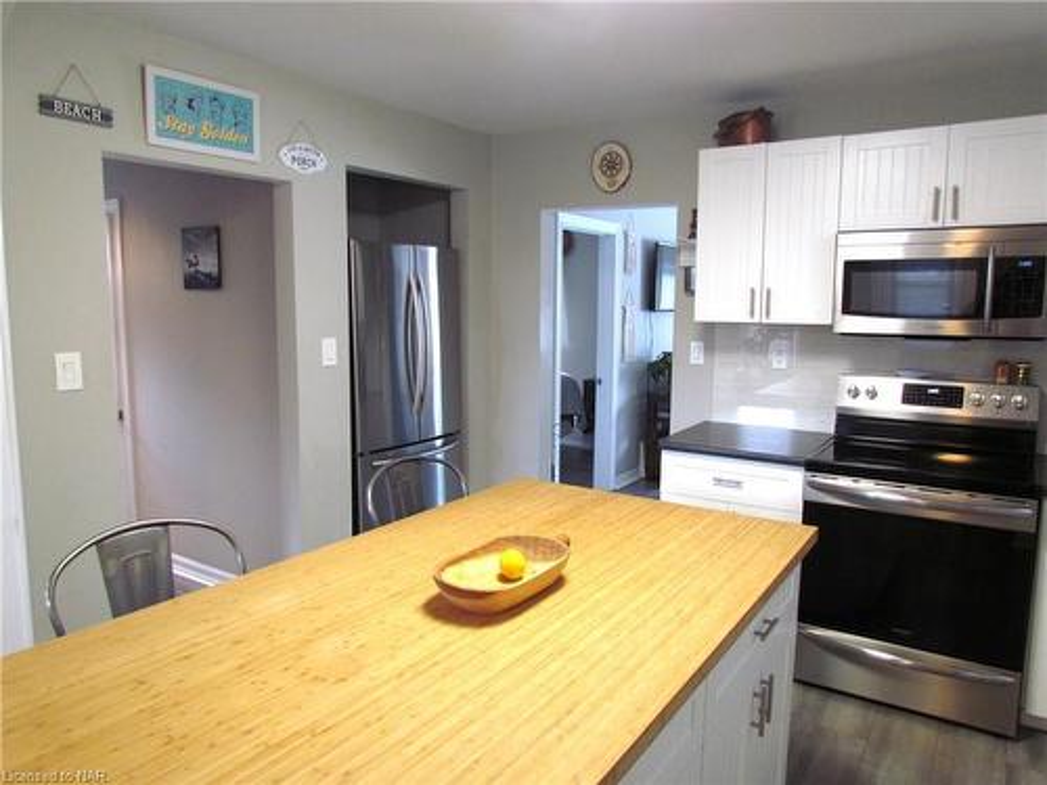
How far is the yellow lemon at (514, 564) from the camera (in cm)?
145.9
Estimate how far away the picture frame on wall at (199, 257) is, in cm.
368.4
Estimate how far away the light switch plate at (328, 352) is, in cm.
335.0
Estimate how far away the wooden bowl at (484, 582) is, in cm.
149.4
